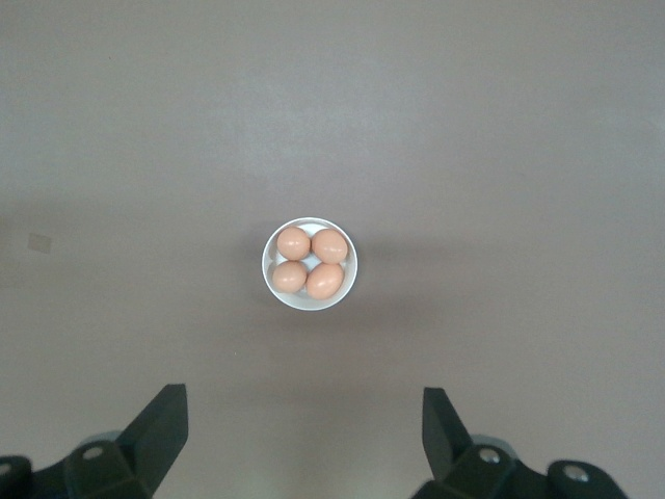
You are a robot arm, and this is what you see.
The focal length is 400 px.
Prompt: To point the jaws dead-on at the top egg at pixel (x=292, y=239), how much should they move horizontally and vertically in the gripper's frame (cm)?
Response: 3.8 cm left / 3.5 cm up

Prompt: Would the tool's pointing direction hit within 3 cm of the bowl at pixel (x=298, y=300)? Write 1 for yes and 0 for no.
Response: 0

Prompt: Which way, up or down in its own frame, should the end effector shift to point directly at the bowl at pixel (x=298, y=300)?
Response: down

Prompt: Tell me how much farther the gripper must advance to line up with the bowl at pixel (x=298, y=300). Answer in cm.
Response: 35.3 cm

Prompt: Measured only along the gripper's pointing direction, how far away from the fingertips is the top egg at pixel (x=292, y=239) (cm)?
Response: 33.8 cm

